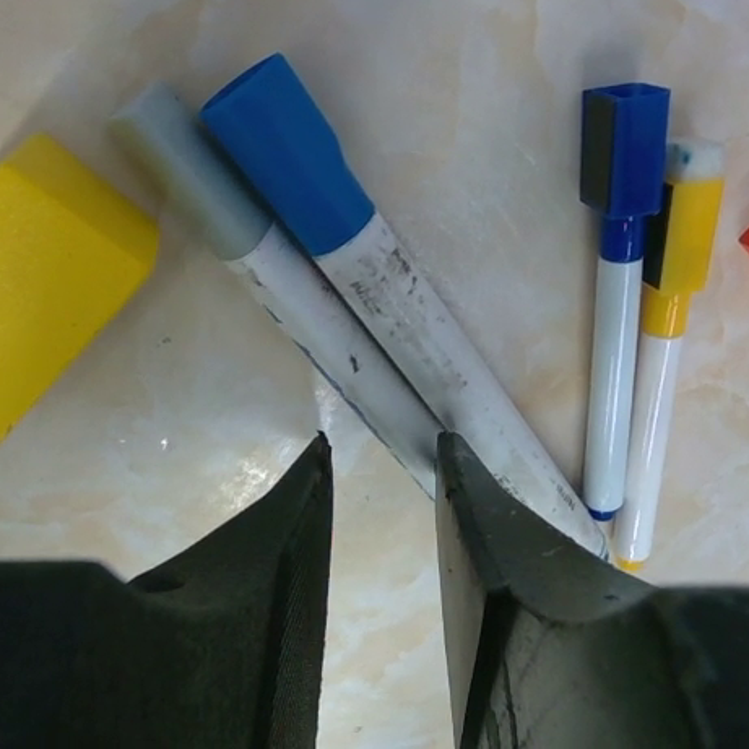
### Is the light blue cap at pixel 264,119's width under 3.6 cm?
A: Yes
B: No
A

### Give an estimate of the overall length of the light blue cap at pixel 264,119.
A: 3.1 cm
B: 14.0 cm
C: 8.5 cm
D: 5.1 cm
A

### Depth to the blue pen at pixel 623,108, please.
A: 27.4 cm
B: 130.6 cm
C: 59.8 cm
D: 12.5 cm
D

